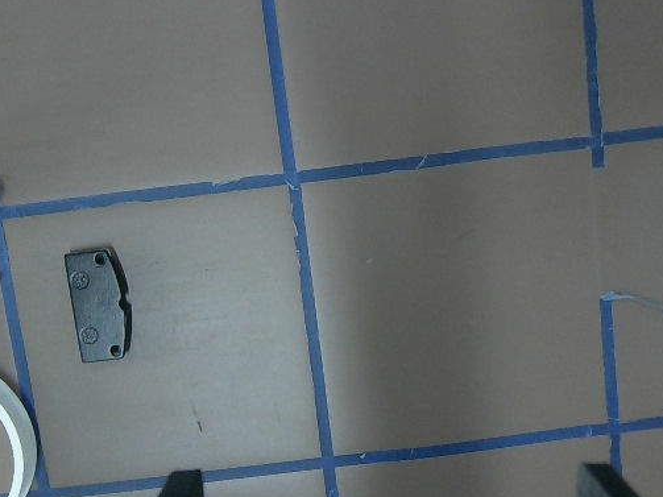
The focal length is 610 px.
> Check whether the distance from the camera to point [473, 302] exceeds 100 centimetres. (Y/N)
N.
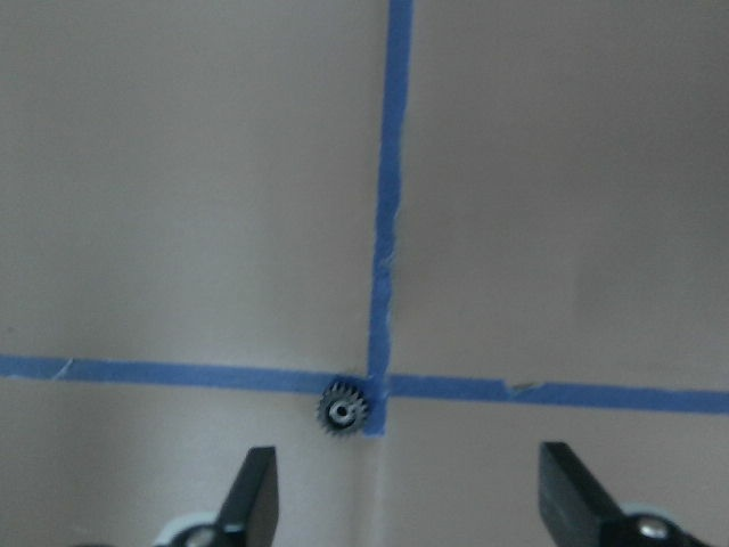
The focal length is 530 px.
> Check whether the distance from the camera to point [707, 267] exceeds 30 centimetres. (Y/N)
N.
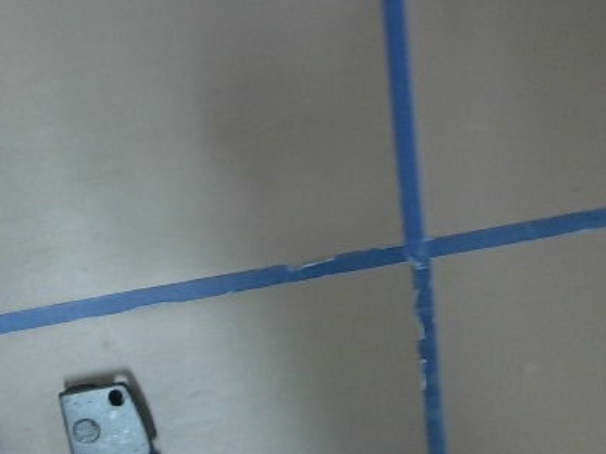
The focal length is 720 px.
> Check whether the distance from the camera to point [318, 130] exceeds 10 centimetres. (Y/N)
Y.
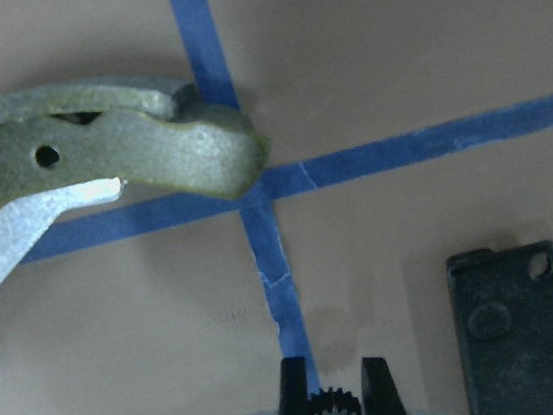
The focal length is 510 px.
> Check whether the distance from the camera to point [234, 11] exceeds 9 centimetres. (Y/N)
Y.
